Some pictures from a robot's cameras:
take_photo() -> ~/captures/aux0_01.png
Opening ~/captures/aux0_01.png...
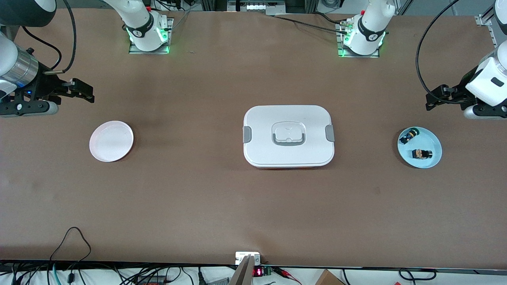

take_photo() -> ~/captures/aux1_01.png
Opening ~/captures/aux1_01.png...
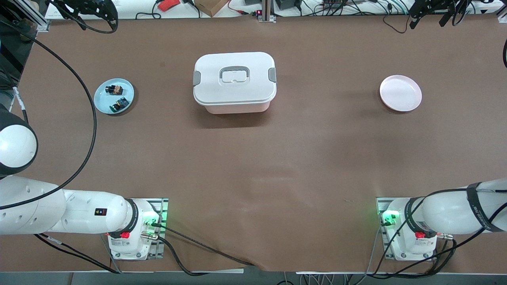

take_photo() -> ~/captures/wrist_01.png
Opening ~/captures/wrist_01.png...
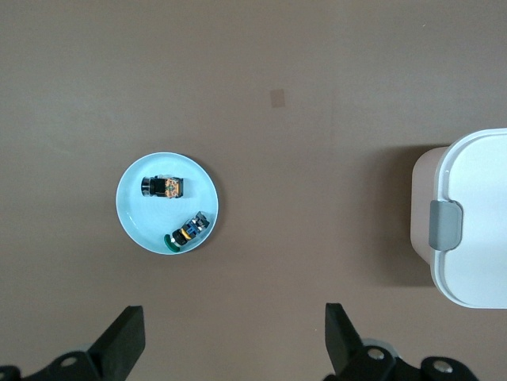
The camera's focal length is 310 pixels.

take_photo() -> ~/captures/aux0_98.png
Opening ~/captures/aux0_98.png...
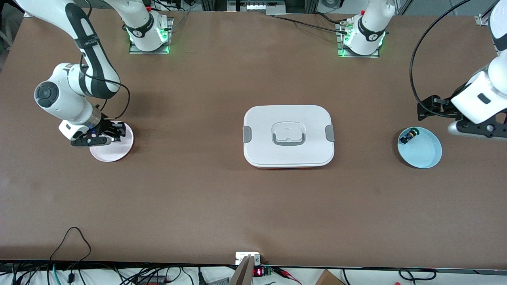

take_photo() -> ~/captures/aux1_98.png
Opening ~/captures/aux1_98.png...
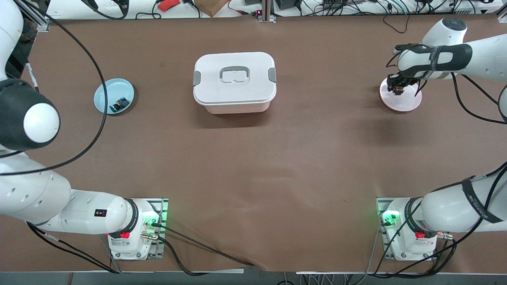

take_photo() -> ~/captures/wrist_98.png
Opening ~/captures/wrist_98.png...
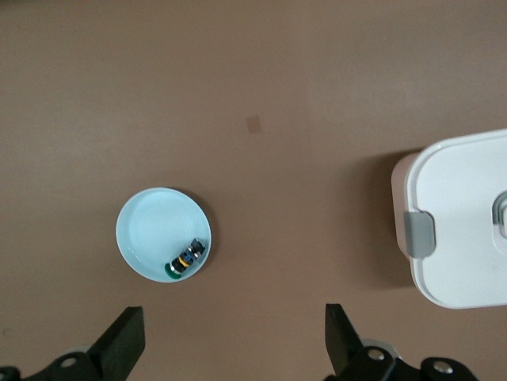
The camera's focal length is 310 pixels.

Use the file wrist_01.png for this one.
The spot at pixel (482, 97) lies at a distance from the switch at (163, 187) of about 55.9 cm.
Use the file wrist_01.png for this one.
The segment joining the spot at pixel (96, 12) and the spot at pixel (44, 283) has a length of 51.5 cm.
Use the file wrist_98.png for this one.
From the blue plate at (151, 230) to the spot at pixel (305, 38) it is 45.1 cm.
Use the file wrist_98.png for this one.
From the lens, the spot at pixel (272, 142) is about 55.7 cm away.
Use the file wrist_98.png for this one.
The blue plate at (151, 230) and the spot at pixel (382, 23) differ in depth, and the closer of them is the spot at pixel (382, 23).
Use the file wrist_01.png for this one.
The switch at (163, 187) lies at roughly 52.8 cm from the camera.
